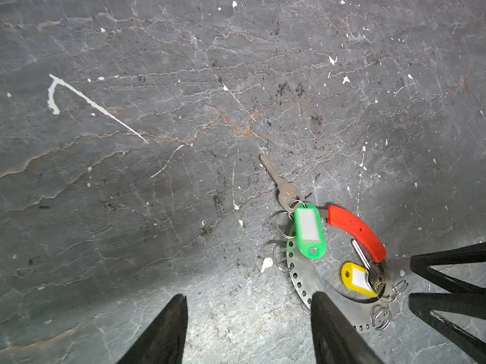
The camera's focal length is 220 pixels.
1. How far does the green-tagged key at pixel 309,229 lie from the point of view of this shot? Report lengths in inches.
7.1 inches
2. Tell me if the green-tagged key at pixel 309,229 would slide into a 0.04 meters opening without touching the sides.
yep
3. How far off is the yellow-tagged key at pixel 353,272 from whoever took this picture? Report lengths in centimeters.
20.7 centimeters
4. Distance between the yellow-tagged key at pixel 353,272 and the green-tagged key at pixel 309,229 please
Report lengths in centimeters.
7.0 centimeters
